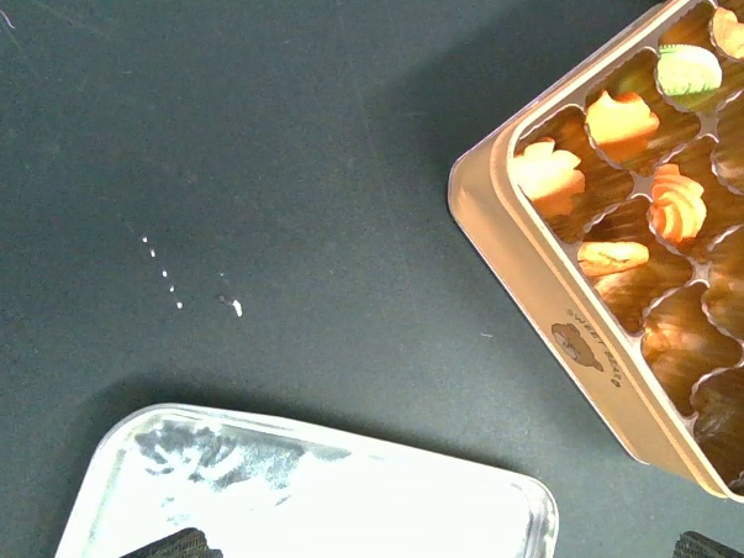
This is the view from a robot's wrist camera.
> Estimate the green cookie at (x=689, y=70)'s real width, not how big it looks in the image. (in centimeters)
2.0 centimeters.
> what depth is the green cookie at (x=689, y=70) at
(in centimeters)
22.6 centimeters.
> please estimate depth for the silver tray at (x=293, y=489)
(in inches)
8.0 inches.
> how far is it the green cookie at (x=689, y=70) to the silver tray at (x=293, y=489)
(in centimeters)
23.4 centimeters.
